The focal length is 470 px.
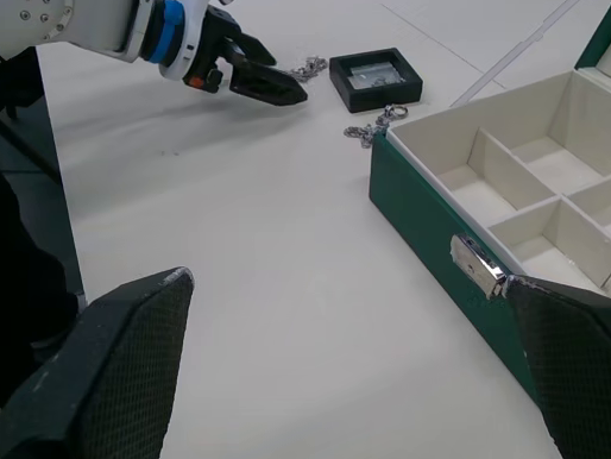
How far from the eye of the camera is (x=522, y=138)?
0.350 metres

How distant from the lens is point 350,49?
47.9 cm

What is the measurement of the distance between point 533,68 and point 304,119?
217 mm

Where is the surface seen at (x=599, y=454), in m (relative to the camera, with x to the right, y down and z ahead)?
(0.046, 0.035, 0.069)

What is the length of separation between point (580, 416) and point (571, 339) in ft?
0.041

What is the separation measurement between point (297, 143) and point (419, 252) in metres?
0.145

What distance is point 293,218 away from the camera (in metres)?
0.321

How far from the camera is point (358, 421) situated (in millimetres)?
223

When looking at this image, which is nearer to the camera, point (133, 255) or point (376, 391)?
point (376, 391)

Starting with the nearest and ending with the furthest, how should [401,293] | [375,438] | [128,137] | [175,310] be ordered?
[175,310] → [375,438] → [401,293] → [128,137]

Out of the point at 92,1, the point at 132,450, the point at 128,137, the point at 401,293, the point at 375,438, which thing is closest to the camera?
the point at 132,450

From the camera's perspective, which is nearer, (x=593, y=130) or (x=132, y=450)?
(x=132, y=450)

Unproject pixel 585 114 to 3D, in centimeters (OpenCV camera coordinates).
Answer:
(20.2, -8.3, 33.2)

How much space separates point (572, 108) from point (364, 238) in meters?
0.188

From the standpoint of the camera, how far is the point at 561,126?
0.350 m

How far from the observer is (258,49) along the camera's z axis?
1.279 feet

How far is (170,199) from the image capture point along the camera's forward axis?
34.0cm

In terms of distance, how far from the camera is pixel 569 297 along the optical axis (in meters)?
0.080

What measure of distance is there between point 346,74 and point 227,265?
0.756 ft

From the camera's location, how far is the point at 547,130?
1.172 ft

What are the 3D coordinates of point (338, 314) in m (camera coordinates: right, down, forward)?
(0.019, 0.049, 0.266)

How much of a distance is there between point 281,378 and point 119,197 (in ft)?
0.625

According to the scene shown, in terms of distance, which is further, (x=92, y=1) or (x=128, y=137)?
(x=128, y=137)
